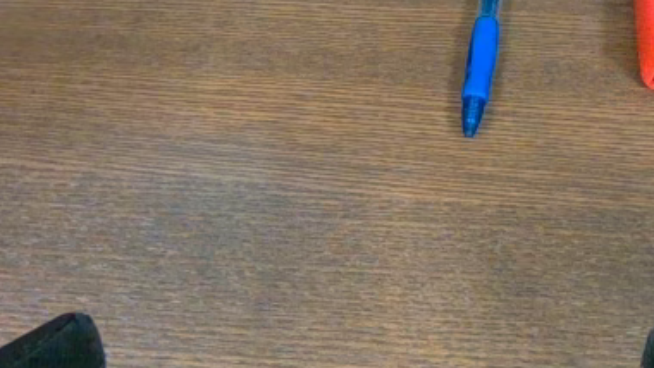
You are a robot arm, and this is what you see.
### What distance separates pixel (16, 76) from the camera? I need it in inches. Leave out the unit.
10.5

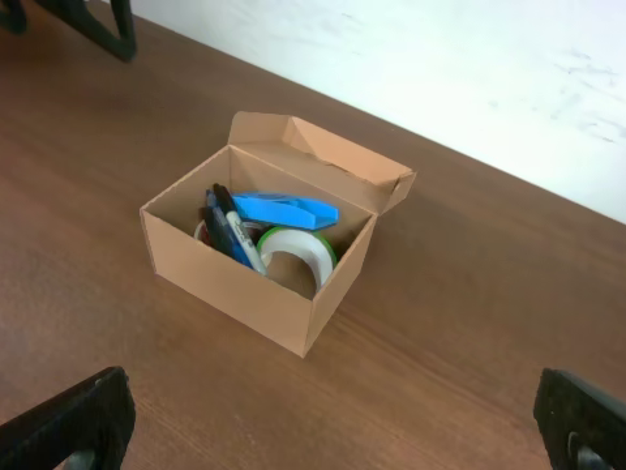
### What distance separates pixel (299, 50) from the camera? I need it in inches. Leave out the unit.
30.0

